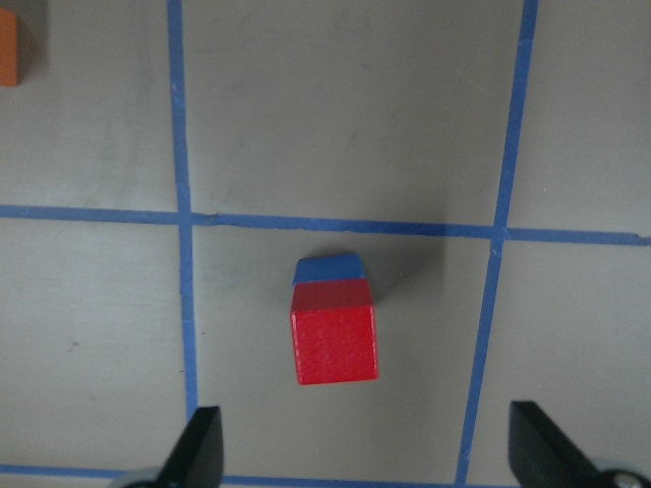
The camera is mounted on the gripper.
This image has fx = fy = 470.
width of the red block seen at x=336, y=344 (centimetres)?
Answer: 4.8 cm
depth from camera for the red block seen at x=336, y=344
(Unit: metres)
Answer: 0.276 m
